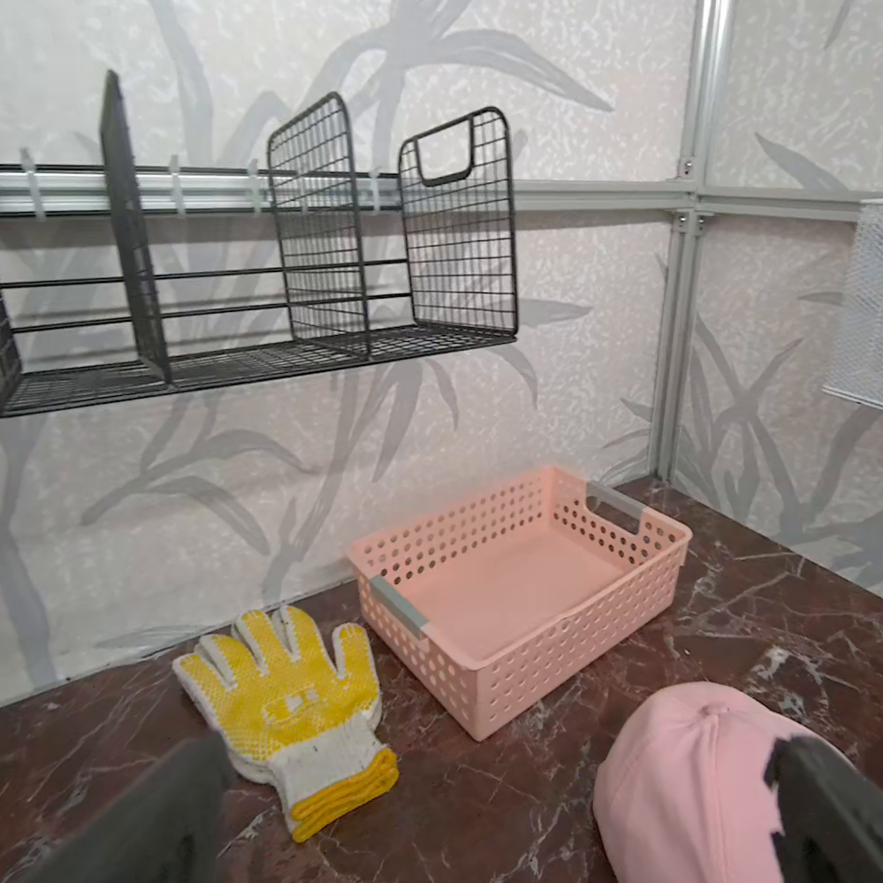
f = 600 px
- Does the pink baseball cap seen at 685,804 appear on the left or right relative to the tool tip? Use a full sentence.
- In the photo, the pink baseball cap seen at 685,804 is found to the right of the gripper.
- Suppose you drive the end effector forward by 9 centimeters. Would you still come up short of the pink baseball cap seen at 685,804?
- Yes
